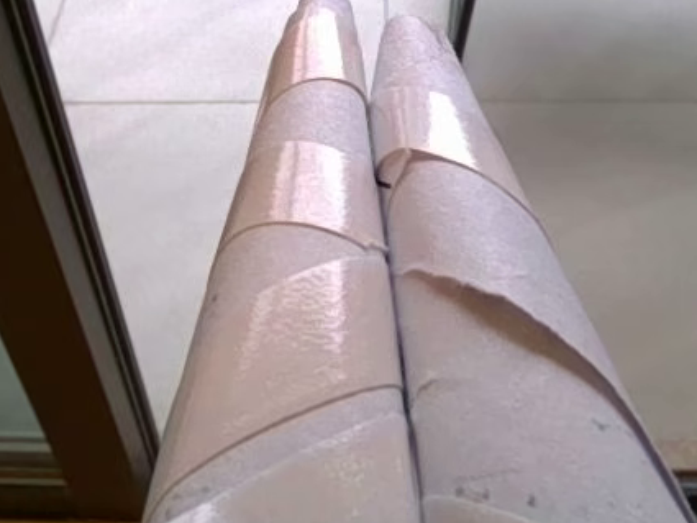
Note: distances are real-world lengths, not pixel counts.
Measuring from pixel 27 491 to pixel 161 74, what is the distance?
0.81 meters

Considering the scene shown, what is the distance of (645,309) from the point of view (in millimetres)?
1486

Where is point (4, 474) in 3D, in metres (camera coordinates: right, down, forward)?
(-0.380, 0.236, 1.185)

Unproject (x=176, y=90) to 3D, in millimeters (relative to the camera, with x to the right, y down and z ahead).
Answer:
(-285, -280, 1748)

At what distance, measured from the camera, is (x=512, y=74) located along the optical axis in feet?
5.78

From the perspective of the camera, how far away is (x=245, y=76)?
1753mm

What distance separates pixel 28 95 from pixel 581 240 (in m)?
0.99

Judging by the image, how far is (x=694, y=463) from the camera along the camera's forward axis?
134.2cm

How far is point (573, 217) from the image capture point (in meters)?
1.58

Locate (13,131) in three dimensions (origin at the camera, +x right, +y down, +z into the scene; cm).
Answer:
(-23.3, -8.9, 73.0)

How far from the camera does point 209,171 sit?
1641 millimetres

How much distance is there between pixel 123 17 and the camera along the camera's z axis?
1856mm

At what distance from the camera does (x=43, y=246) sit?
837 millimetres

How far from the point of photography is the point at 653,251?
1545 millimetres
